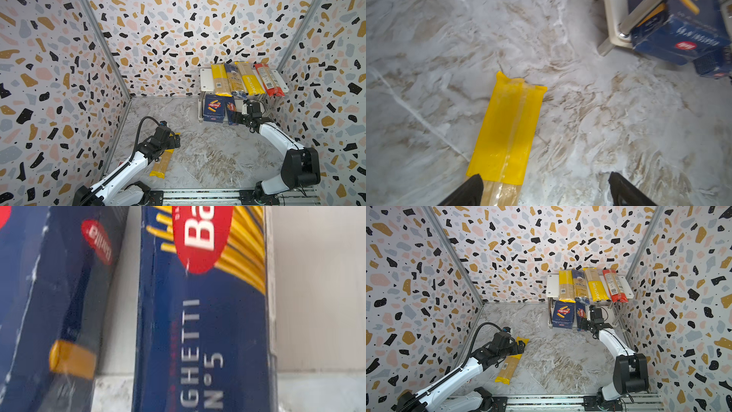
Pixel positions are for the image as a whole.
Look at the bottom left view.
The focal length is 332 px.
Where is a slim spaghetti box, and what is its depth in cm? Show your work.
Pixel: (204, 300)
Endpoints: (140, 257), (267, 262)
Size in pixels = sqrt((267 - 140)^2 + (262 - 257)^2) = 127 px
Actual size ≈ 6.5 cm
Depth = focal length * actual size / size in pixels = 332 * 6.5 / 127 = 17.0 cm
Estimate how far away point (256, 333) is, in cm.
14.9
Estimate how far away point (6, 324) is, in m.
0.144
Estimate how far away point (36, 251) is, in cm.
15.0
